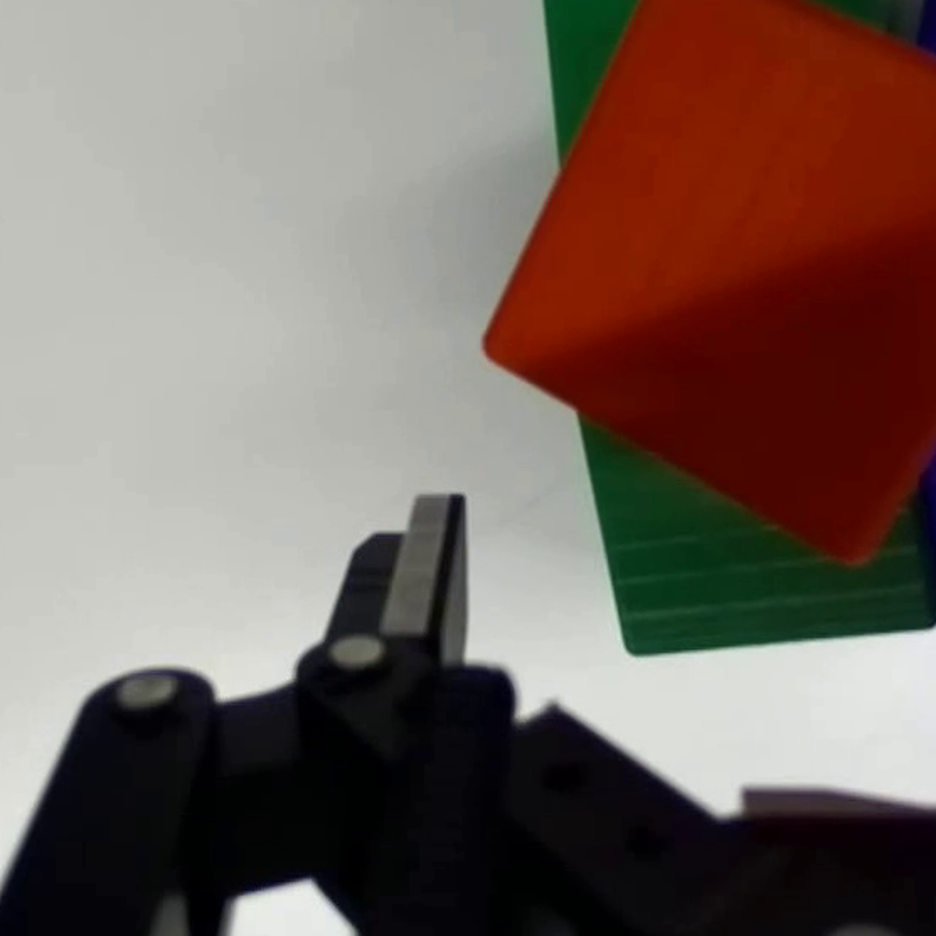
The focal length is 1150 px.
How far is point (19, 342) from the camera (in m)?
0.28
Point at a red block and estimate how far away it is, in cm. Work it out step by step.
Position in the image: (817, 201)
Endpoints: (680, 468), (894, 39)
Span in pixels = √((894 - 680)² + (468 - 39)²) = 479 px
Real span ≈ 4.9 cm
Depth = focal length · real span / span in pixels = 1150 · 4.9 / 479 = 11.8 cm
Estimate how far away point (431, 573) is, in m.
0.14
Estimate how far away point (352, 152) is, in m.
0.24
